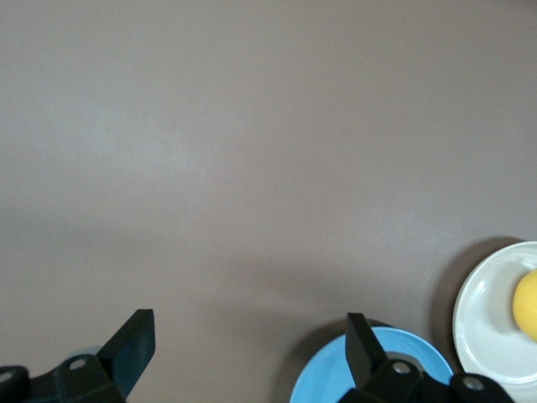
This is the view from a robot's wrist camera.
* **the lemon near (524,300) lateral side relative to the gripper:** right
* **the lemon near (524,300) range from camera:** 36.4 centimeters
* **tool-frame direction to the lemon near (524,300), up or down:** down
